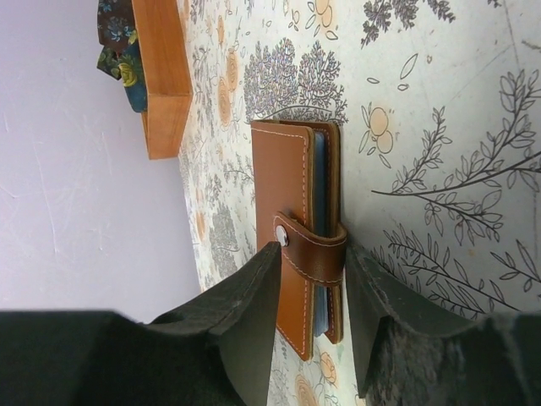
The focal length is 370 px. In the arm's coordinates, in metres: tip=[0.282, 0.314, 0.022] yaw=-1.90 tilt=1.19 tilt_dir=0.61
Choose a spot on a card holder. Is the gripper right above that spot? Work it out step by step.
Card holder: pixel (283, 139)
Where the gripper would land: (313, 252)
Error right in the image: about -0.025 m
Error up in the image: about 0.043 m
Image right, in the arm's axes = (cos(yaw), sin(yaw)) = (cos(-1.90), sin(-1.90)) = (-0.323, -0.946)
Image up, in the arm's axes = (-sin(yaw), cos(yaw)) = (0.946, -0.323)
Move = error right * image right + error up * image up = -0.025 * (-0.323, -0.946) + 0.043 * (0.946, -0.323) = (0.049, 0.010) m
New position = tip + move = (0.282, 0.314) + (0.049, 0.010) = (0.331, 0.324) m
Distance to move = sqrt(0.049^2 + 0.010^2) = 0.050 m
Lined up (within 0.02 m)? 0.050 >= 0.02, so no
